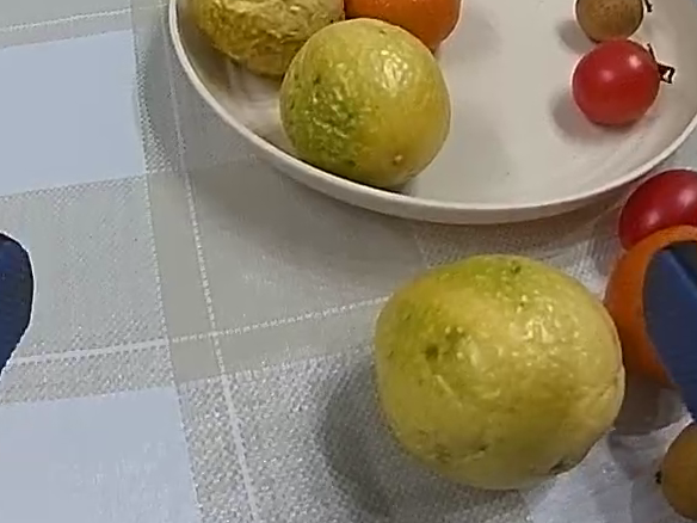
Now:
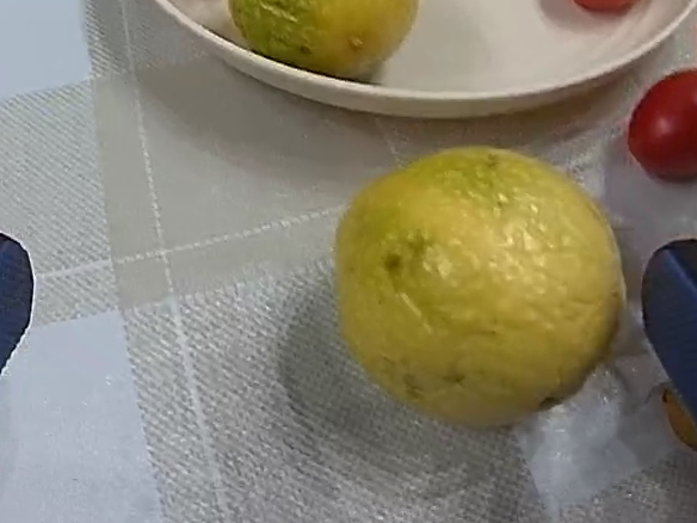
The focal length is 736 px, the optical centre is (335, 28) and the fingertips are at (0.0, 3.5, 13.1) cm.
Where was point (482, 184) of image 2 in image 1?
[507, 287]
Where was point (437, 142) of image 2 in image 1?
[463, 247]
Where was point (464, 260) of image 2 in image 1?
[491, 350]
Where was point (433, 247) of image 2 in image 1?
[466, 339]
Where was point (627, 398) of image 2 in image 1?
[623, 471]
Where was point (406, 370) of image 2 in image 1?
[437, 440]
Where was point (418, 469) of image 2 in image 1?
out of view
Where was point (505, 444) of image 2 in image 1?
[517, 506]
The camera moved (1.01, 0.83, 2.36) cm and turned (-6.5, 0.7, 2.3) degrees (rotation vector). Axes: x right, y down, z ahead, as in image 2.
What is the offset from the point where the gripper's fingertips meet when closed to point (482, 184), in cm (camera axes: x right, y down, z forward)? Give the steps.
In image 1: (507, 287)
Lens distortion: too large to triangulate
Estimated depth ~ 12.6 cm
Right of the camera ~ 2.6 cm
Down from the camera ~ 2.8 cm
Offset = (right, down, depth) - fingertips = (2.6, 2.8, 12.6) - (0.0, 3.5, 13.1) = (2.6, -0.7, -0.5) cm
Between the fingers? maybe
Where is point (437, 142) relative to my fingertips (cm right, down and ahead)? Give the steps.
In image 1: (463, 247)
Lens distortion: too large to triangulate
Estimated depth ~ 19.2 cm
Right of the camera = (x - centre x) * depth / focal length = (437 - 335) * 19.2 / 736 = 2.7 cm
Down from the camera = (y - centre y) * depth / focal length = (142 - 28) * 19.2 / 736 = 3.0 cm
Offset = (right, down, depth) - fingertips = (2.7, 3.0, 19.2) - (0.0, 3.5, 13.1) = (2.7, -0.5, 6.1) cm
Between the fingers? no
